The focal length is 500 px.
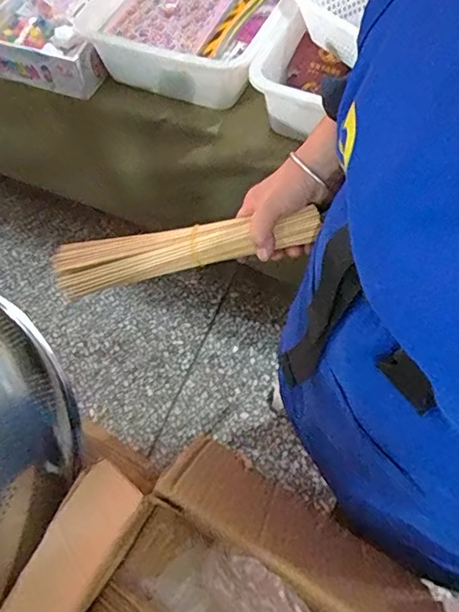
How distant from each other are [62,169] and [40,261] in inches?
13.86

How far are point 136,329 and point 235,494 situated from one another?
0.83 m

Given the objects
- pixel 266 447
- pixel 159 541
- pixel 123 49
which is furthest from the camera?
pixel 266 447

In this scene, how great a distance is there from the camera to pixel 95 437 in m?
0.93

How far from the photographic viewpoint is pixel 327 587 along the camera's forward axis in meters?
0.49

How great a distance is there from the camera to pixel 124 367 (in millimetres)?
1287

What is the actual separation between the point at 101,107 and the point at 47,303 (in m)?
0.60

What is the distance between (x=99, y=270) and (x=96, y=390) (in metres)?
0.78

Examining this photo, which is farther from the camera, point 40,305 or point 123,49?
point 40,305

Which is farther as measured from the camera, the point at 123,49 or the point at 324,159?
the point at 123,49

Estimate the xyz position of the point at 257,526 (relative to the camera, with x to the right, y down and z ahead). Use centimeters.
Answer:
(2.6, 21.3, 51.9)

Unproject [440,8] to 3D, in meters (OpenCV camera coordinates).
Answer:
(0.086, -0.121, 0.197)

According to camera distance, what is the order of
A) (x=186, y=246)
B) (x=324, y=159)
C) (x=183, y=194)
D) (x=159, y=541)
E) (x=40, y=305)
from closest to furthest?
(x=324, y=159) → (x=186, y=246) → (x=159, y=541) → (x=183, y=194) → (x=40, y=305)

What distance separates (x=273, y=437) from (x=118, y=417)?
0.37 metres

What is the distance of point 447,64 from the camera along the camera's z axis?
190mm

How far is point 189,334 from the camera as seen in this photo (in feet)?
4.32

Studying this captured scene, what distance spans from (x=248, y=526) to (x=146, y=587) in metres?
0.15

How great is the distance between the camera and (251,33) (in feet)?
3.21

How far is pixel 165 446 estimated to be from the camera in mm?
1207

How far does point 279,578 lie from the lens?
0.48 metres

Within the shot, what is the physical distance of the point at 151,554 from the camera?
580 millimetres

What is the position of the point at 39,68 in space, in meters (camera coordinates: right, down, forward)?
(-0.372, -0.464, 0.914)

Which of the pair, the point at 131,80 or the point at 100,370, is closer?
the point at 131,80
